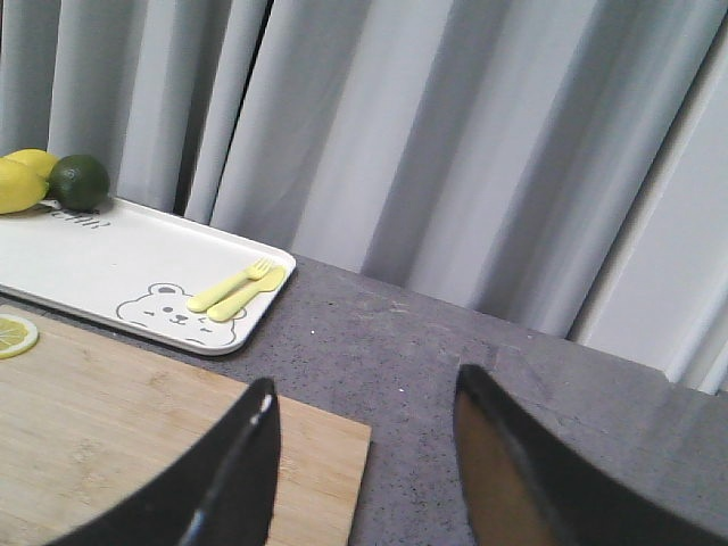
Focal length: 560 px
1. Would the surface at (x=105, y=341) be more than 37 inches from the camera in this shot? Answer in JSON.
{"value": false}
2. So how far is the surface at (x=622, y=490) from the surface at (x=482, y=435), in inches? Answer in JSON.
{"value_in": 1.0}
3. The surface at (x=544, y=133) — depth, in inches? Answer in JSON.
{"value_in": 27.2}
